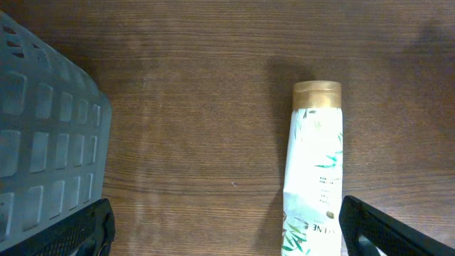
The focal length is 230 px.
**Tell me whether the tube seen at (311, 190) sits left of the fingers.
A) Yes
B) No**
B

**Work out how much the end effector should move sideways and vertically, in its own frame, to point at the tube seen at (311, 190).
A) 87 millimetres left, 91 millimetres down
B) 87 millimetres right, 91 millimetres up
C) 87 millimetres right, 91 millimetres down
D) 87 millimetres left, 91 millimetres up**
C

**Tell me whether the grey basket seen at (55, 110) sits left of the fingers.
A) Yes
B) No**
A

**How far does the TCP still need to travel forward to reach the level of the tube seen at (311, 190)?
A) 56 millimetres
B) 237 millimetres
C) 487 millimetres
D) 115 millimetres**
D

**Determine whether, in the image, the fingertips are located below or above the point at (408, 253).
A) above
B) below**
A

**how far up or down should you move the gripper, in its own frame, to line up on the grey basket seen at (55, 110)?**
10 millimetres up

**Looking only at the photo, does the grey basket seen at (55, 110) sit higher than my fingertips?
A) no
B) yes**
B

